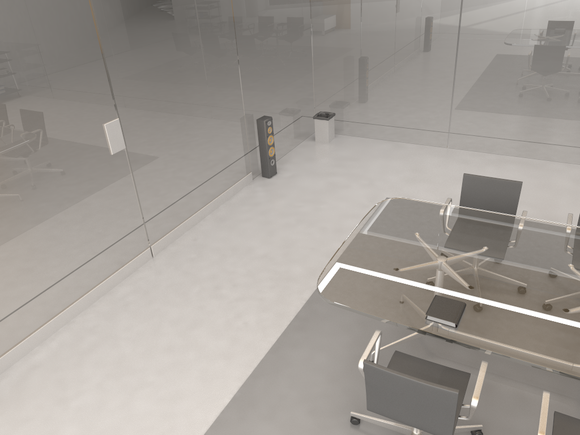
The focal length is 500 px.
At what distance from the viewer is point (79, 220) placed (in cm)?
378

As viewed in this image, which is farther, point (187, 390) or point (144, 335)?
point (144, 335)

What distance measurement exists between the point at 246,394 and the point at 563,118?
463 centimetres

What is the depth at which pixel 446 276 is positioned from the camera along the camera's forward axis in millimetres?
2896

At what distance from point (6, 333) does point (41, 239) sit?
0.67 m

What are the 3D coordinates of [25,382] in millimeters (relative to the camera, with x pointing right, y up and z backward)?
(-1772, -1105, -3361)

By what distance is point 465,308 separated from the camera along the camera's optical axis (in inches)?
104

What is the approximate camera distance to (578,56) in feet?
17.1

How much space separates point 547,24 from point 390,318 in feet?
13.8

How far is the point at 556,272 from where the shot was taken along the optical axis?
2.86 m

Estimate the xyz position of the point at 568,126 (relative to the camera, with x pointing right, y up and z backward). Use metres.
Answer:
(3.09, 1.01, -5.56)

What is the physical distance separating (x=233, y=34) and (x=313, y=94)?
2058 mm

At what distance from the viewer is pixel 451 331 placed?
8.22 feet

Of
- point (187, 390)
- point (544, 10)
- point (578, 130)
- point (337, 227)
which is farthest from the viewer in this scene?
point (578, 130)

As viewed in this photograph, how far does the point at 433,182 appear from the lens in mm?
5546

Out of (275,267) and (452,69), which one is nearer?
(275,267)

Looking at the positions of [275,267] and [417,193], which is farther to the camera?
[417,193]

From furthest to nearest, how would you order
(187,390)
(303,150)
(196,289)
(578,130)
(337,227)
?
(303,150)
(578,130)
(337,227)
(196,289)
(187,390)

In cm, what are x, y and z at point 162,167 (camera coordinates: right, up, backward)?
(-113, 45, -448)

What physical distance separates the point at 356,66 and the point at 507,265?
413cm

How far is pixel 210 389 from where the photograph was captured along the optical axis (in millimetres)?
3205

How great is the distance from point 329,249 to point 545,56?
3206 millimetres

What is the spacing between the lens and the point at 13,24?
307cm
